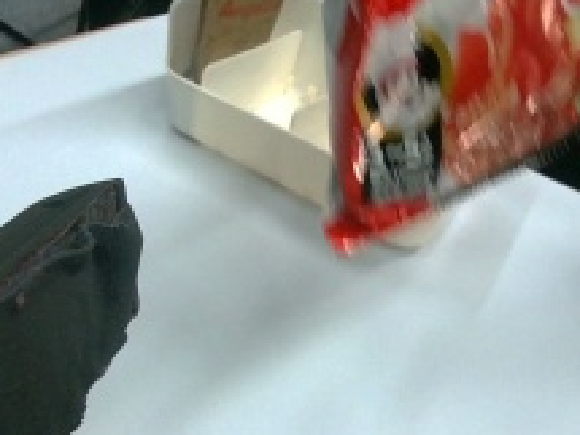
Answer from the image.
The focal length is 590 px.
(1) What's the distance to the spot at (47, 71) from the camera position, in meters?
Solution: About 0.48 meters from the camera.
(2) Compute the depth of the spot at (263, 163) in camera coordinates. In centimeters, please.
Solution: Somewhere near 41 centimeters.
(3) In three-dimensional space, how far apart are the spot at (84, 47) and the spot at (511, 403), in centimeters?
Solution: My estimate is 44 centimeters.
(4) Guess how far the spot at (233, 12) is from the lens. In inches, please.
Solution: Estimated at 15 inches.
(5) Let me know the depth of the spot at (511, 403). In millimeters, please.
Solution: I'd estimate 306 millimeters.
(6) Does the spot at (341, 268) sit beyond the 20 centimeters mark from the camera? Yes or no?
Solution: Yes.
